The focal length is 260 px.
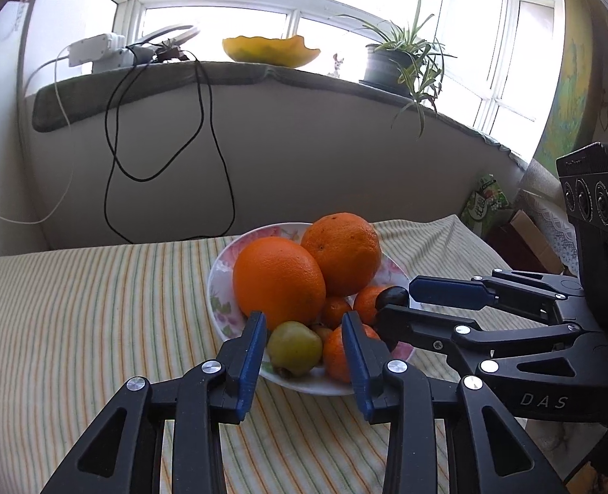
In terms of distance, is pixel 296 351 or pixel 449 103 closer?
pixel 296 351

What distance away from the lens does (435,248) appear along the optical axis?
0.346m

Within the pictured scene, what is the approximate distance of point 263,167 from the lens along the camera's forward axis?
1.498 ft

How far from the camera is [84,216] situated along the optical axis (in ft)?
1.157

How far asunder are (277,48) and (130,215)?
39.4 centimetres

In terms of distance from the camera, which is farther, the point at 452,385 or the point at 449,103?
the point at 449,103

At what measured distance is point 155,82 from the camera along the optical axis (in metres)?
0.285

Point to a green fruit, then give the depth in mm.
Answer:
(294, 346), 143 mm

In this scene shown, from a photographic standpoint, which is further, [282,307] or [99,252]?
[99,252]

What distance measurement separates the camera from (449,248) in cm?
35.4

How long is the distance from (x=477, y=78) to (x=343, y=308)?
6.653 ft

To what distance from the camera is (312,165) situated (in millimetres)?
488

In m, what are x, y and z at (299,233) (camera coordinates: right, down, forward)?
(-0.005, -0.014, 0.266)

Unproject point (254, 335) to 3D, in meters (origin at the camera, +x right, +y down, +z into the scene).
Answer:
(-0.021, 0.037, 0.102)

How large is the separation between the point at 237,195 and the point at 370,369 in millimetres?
445

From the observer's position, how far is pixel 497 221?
0.685 m

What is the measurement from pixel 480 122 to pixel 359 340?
2189 mm

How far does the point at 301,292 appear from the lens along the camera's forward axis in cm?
16.5
